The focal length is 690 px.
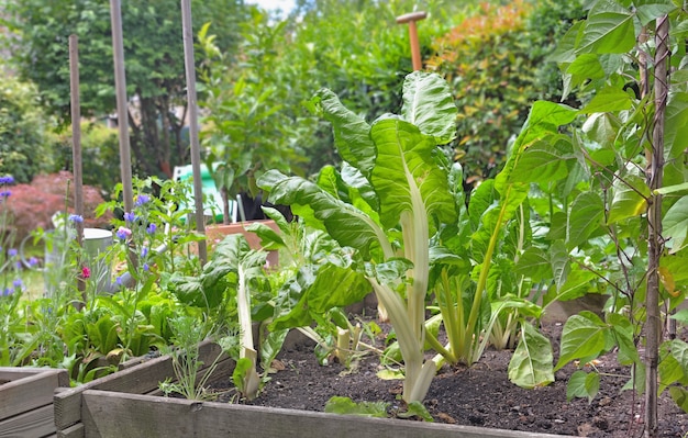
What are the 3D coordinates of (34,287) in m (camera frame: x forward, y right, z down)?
(5.73, -2.58, 0.57)

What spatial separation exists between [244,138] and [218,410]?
2585 mm

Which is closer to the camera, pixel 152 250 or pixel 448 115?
pixel 448 115

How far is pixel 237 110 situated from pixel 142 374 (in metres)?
2.45

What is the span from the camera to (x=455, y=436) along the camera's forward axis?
1.19 m

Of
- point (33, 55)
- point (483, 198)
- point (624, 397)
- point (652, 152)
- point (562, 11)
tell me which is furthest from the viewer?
point (33, 55)

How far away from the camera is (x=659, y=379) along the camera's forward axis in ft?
3.92

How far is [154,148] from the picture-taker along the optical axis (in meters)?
10.3

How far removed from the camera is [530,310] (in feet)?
5.87

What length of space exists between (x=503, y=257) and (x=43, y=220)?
21.8 feet

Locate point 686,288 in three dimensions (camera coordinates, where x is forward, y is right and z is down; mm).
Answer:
(1189, 592, 120)

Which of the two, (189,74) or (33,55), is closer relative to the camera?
(189,74)

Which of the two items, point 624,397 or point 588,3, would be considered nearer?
point 588,3

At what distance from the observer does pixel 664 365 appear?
46.1 inches

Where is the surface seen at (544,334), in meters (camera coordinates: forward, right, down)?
(2.21, 0.65, 0.37)

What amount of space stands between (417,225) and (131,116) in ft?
30.8

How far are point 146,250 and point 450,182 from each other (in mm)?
901

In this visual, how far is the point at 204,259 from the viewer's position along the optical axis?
90.6 inches

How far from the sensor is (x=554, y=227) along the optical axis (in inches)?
51.3

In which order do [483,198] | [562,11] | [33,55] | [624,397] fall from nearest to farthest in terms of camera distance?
1. [624,397]
2. [483,198]
3. [562,11]
4. [33,55]

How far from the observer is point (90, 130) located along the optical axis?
33.3 ft

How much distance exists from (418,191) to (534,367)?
555 millimetres

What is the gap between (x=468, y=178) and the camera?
4.51m
